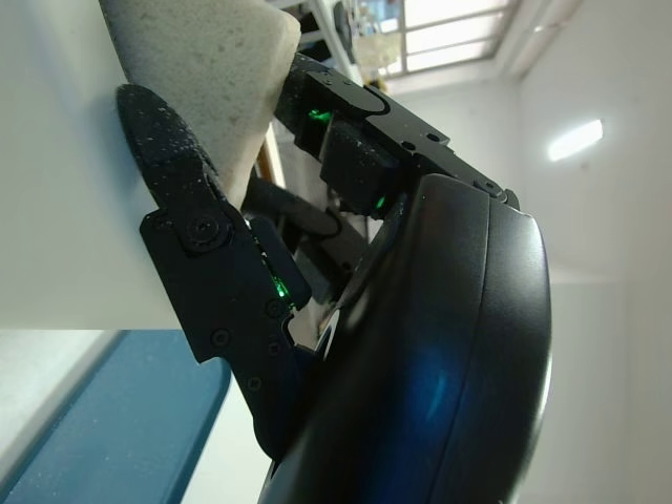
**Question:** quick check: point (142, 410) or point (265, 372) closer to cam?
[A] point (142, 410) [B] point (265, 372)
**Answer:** [B] point (265, 372)

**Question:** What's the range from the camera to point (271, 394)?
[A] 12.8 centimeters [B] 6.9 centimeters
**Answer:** [B] 6.9 centimeters

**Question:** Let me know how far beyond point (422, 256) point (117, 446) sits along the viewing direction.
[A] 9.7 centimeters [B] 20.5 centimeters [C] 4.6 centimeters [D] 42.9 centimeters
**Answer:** [B] 20.5 centimeters

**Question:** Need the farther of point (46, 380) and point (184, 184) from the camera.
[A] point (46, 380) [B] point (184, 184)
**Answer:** [A] point (46, 380)

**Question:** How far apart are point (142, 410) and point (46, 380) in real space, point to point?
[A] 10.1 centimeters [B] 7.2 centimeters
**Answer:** [A] 10.1 centimeters

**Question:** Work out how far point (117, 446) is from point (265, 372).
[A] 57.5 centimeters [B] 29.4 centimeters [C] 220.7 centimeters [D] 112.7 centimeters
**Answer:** [B] 29.4 centimeters

